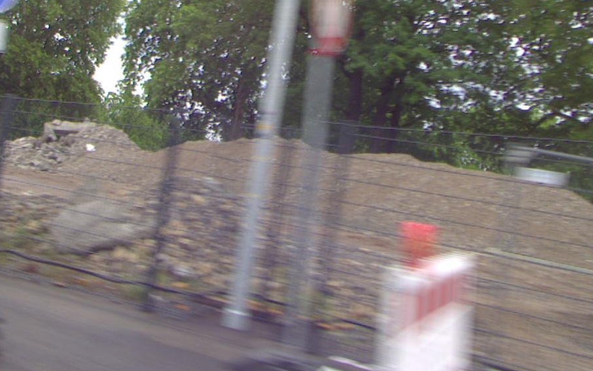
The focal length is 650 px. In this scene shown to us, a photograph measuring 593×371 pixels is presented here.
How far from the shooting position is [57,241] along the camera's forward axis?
903 cm

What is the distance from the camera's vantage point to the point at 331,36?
438cm

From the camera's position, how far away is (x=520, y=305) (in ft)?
30.6

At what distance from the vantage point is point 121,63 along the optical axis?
166ft

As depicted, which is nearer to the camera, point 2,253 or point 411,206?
point 2,253

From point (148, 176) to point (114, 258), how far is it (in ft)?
60.9

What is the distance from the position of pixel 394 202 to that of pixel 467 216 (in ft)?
8.15

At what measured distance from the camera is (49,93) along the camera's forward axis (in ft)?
200

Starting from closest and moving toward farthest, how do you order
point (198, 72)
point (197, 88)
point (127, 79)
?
point (198, 72), point (127, 79), point (197, 88)

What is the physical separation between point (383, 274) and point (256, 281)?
339cm

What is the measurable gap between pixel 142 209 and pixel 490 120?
36548 millimetres

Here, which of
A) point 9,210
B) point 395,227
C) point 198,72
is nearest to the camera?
point 9,210

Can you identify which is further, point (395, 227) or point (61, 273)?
point (395, 227)

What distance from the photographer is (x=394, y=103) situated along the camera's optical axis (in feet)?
107

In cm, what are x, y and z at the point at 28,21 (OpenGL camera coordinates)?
(-2719, 1593, -6347)

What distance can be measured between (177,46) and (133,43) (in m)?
4.24

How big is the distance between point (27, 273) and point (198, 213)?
286 centimetres

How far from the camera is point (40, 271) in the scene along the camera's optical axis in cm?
831

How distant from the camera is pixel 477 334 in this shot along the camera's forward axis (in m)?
7.05

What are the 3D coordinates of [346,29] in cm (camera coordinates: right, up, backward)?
(34, 105, -463)

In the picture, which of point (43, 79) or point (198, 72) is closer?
point (198, 72)

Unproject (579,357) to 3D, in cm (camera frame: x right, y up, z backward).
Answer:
(321, -189, -784)

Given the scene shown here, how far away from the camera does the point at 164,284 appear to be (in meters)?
8.02
